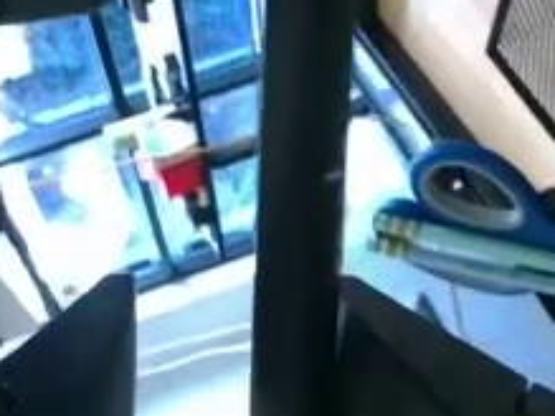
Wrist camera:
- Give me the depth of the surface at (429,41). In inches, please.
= 24.1
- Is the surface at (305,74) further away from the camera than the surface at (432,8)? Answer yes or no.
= No
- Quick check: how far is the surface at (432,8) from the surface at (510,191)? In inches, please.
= 11.3
